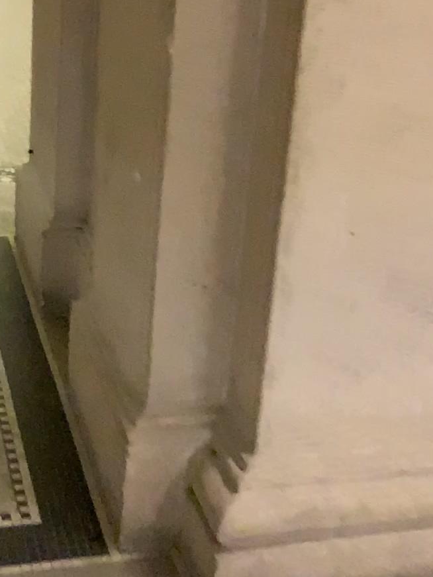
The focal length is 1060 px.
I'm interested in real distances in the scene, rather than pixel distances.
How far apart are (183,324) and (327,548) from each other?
0.49 meters

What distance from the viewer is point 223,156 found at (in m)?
1.93

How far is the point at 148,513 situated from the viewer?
7.10 feet

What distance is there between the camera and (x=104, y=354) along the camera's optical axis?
2356 millimetres

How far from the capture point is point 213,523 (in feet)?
6.67

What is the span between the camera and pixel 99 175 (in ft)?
7.66

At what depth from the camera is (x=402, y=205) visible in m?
1.88

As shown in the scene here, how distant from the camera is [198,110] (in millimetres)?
1874

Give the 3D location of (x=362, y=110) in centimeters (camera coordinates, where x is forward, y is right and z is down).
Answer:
(178, 25, -30)

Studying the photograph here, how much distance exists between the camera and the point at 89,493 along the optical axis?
233 centimetres

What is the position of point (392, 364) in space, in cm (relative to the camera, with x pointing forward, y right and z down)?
(202, 33, 14)

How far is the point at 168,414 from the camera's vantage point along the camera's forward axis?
6.89 ft

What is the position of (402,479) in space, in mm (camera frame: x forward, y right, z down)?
(2072, 349, 357)
